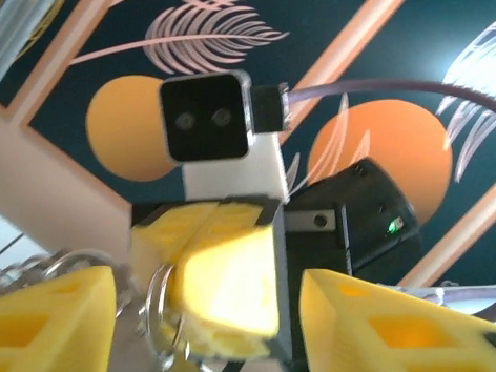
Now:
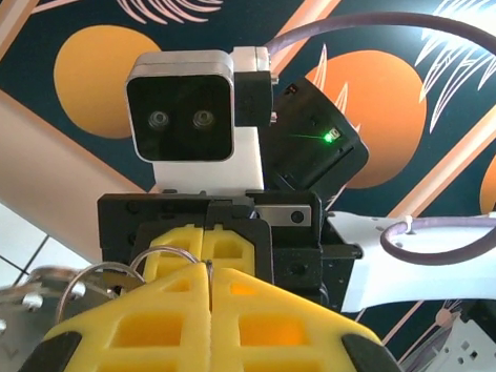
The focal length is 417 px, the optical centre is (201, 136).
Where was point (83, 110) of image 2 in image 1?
[113, 154]
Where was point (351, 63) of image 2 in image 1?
[372, 111]
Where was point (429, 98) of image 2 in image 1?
[453, 147]
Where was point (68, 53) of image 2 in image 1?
[101, 100]
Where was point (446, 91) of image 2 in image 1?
[471, 141]
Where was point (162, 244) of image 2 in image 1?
moved
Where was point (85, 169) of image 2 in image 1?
[113, 210]
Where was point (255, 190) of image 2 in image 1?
moved
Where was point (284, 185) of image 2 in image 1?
moved
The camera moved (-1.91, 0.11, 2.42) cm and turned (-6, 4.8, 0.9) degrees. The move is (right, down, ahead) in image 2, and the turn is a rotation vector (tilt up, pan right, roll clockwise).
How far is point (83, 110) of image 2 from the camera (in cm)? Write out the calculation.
Same point in image 1: (113, 154)
Lens distortion: small
Without the rotation = (113, 154) rotated by (6, -4.8, -0.9) degrees = (76, 112)
Disparity in x = 76 - 83 = -7 px, too small to triangulate
Estimated depth ≈ 65.8 cm
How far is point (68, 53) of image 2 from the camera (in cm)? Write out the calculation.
Same point in image 1: (101, 100)
Lens distortion: small
Without the rotation = (101, 100) rotated by (6, -4.8, -0.9) degrees = (60, 56)
Disparity in x = 60 - 68 = -8 px, too small to triangulate
Estimated depth ≈ 63.2 cm
